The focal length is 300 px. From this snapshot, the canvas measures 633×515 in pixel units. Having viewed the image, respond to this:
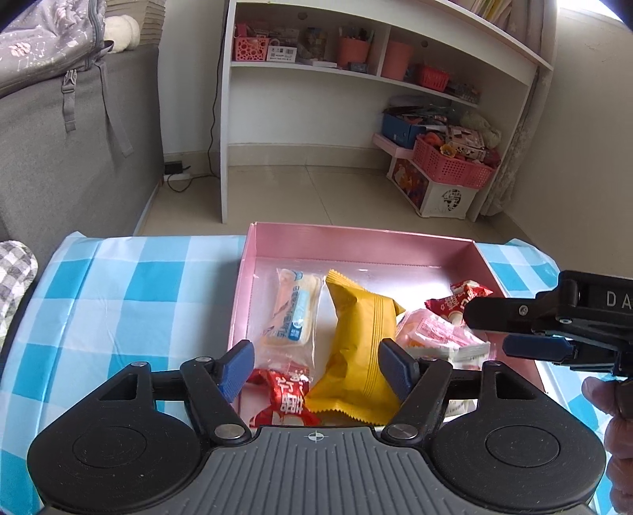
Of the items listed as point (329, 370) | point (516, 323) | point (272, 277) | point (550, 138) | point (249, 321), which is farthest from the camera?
point (550, 138)

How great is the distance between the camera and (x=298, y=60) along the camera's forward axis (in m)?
0.784

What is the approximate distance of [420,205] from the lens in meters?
1.056

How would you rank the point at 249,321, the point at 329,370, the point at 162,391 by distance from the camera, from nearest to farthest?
the point at 162,391 → the point at 329,370 → the point at 249,321

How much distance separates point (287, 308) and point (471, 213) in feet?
3.667

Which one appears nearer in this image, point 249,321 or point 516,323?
point 516,323

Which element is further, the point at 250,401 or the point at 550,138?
the point at 550,138

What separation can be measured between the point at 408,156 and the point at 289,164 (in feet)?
1.604

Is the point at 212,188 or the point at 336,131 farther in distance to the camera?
the point at 336,131

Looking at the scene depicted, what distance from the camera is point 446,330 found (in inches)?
9.19

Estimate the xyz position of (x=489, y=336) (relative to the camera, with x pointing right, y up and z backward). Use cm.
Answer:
(17.9, -6.5, -26.3)

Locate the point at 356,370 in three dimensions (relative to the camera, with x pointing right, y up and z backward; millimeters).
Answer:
(26, -64, -186)

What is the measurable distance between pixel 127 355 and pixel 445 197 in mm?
1095

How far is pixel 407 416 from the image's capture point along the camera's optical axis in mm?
64

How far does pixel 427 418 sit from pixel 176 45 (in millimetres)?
1122

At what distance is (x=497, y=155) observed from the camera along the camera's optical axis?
893 millimetres

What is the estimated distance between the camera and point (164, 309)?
9.54 inches

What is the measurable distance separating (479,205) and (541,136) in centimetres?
39.9

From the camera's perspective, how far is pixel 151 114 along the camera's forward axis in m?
0.718

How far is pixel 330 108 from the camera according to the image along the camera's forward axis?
105.5 centimetres

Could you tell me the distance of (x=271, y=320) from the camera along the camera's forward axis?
23.6 centimetres

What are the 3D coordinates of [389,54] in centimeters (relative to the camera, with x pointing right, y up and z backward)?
(24.3, 74.0, -77.6)

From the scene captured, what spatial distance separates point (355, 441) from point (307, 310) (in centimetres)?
17.7
